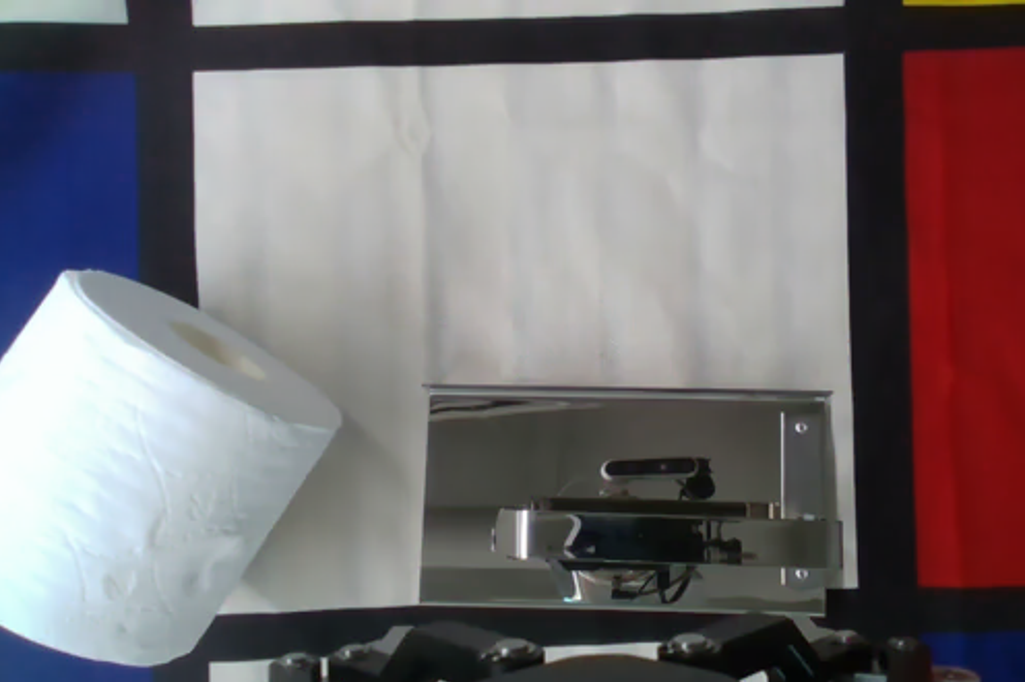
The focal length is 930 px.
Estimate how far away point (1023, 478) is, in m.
0.424
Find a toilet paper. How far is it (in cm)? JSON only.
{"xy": [141, 441], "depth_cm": 31.9}
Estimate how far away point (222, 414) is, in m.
0.324
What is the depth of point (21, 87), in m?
0.417
